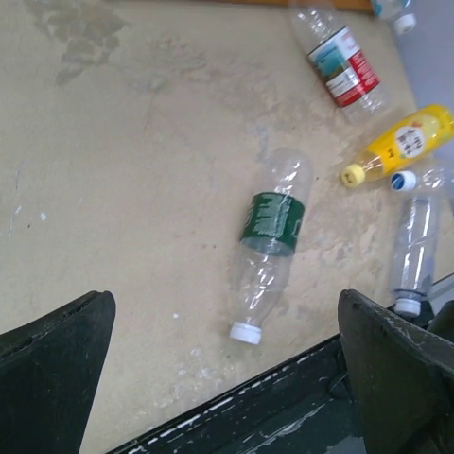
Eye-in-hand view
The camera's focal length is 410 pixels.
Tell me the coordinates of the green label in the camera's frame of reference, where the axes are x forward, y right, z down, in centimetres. (44.9, 3.5, -2.3)
